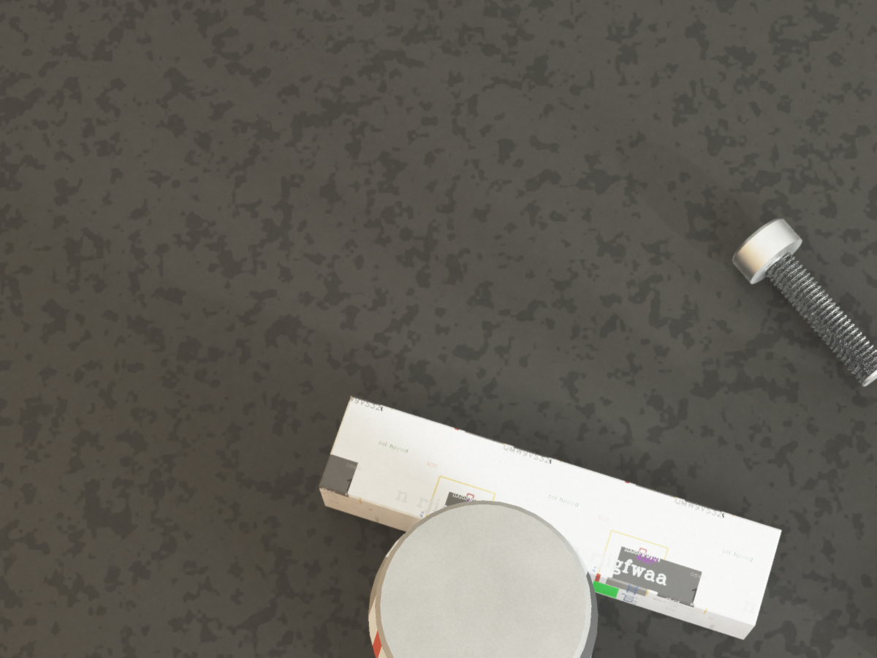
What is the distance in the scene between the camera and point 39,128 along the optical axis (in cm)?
91.5

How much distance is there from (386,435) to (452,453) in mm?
29

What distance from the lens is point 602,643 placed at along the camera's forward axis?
831 millimetres

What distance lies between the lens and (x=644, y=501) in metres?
0.812

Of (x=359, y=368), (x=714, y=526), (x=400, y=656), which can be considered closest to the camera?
(x=400, y=656)

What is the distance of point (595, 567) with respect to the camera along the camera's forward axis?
803mm

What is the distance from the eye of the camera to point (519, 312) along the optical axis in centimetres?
88.0

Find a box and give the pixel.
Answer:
[585, 505]

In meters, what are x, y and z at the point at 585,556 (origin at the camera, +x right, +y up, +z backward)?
(0.062, -0.096, -0.805)

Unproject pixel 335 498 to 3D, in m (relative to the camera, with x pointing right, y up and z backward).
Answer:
(-0.045, -0.074, -0.829)

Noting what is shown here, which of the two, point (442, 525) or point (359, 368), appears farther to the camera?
point (359, 368)

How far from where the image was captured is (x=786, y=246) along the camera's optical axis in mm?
855

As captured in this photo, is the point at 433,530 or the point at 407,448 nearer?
the point at 433,530

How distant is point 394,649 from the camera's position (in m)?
0.684

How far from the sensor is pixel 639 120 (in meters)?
0.909

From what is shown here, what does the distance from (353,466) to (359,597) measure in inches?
2.47

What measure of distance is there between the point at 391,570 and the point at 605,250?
25.1cm

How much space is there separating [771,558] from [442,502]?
14.1 cm
